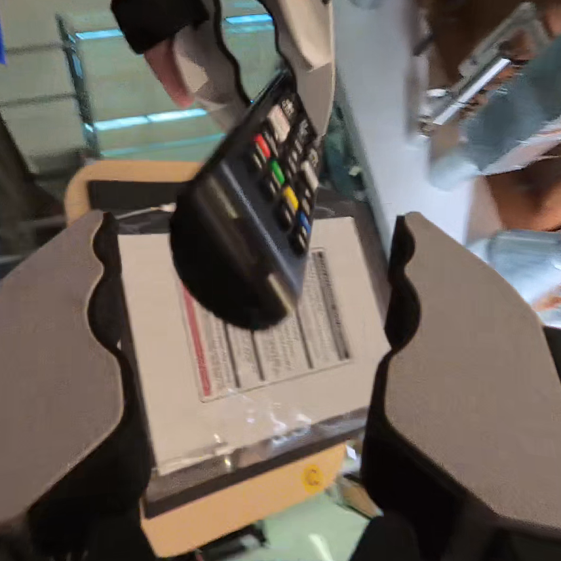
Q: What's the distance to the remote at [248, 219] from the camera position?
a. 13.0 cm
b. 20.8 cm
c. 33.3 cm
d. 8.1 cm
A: a
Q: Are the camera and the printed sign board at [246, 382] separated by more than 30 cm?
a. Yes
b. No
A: a
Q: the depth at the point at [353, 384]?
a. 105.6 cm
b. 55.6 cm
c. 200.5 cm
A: b
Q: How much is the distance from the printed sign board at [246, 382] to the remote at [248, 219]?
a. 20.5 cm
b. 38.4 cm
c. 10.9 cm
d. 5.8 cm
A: b
